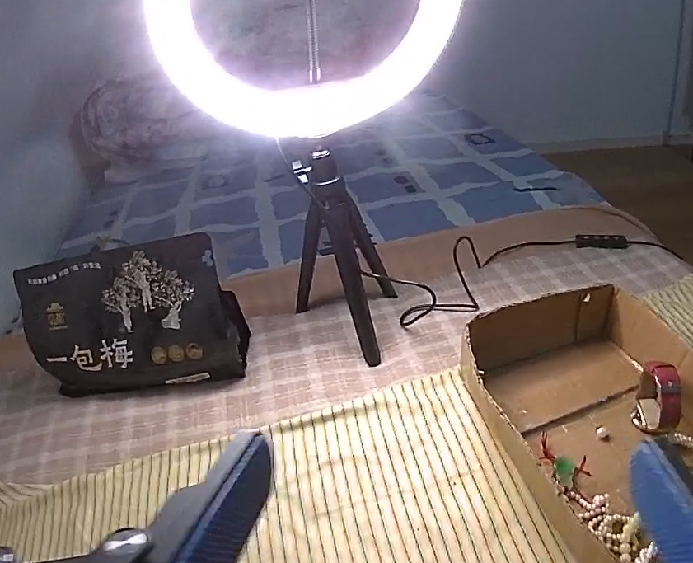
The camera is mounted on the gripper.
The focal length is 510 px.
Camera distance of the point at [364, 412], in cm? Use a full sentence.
The point at [364, 412] is at a depth of 42.3 cm.
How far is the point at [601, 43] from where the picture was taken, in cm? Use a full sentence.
Looking through the camera, the point at [601, 43] is about 164.8 cm away.
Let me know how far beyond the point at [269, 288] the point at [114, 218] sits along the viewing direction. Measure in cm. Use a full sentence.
From the viewpoint, the point at [114, 218] is farther than the point at [269, 288] by approximately 34.9 cm.
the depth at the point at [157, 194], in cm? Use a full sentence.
The camera is separated from the point at [157, 194] by 102.4 cm.
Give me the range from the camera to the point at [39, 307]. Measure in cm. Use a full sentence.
The point at [39, 307] has a depth from the camera of 45.8 cm.
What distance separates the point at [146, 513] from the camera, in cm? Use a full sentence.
The camera sees the point at [146, 513] at a depth of 36.0 cm.
